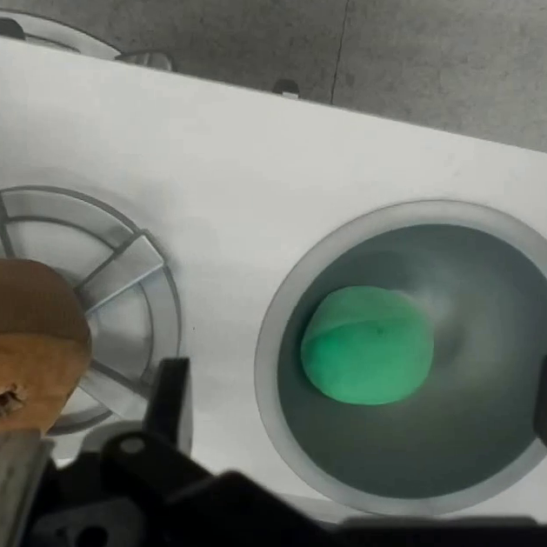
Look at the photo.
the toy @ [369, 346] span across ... 2.6in
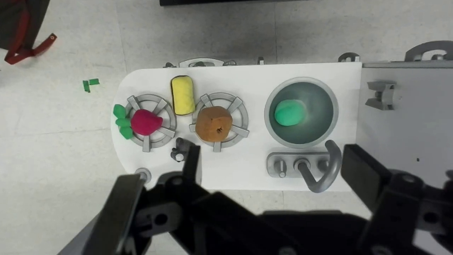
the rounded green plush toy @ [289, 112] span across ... 2.8in
